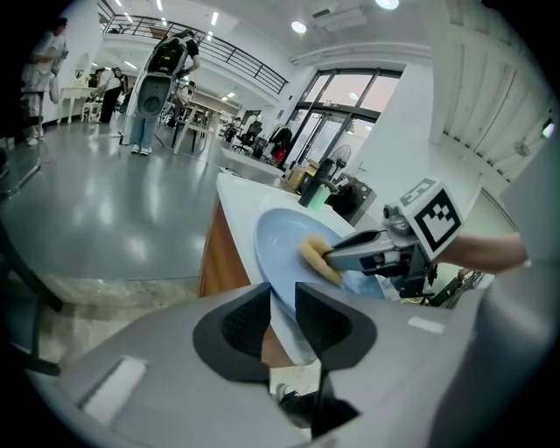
Operator: If you stretched a string from the point at <213, 220> straight to the point at <280, 161>, how long would it be (m)? Digits only.
Robot: 4.03
Operator: Looking at this photo, what's the depth of the point at <280, 161> (m)? Digits only.
Robot: 3.97
Operator: Please tell me the depth of the point at <384, 215> as seen from the camera. Give it in m. Digits only.
Robot: 0.17
Operator: For this image, determine the depth of the point at <261, 179>. Give it in m. Digits only.
Robot: 2.25
Operator: Which lies at the greater depth: the point at <310, 133> or the point at <253, 176>?
Robot: point at <310, 133>
Operator: hey which is further back, the point at <213, 220> or the point at <304, 154>
Robot: point at <304, 154>
